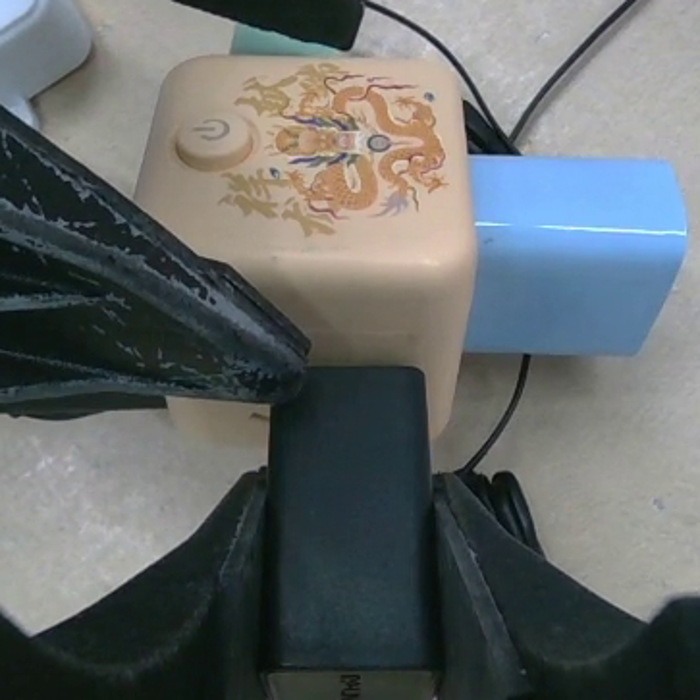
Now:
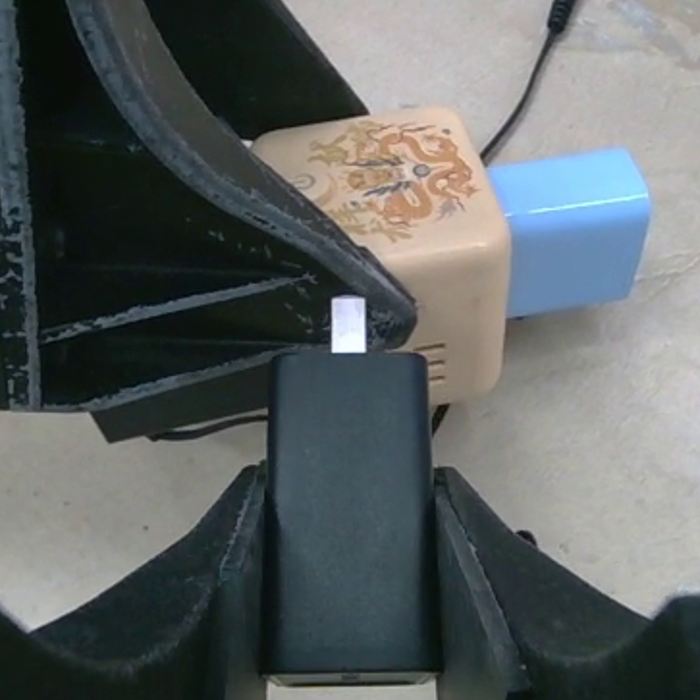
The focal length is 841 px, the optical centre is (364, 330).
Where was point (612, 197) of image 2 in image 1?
moved
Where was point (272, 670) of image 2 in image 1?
on the gripper
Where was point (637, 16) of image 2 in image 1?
out of view
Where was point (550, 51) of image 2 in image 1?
out of view
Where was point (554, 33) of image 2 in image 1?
out of view
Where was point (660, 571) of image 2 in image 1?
out of view
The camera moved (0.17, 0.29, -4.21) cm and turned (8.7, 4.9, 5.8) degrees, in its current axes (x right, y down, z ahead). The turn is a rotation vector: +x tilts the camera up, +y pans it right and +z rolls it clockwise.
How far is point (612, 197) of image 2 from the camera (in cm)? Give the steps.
Match in image 1: it moved, so can't triangulate
Estimated depth ≈ 21.0 cm
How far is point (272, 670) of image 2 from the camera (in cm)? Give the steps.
Match in image 1: it moves with the camera, so can't triangulate
Estimated depth ≈ 11.3 cm
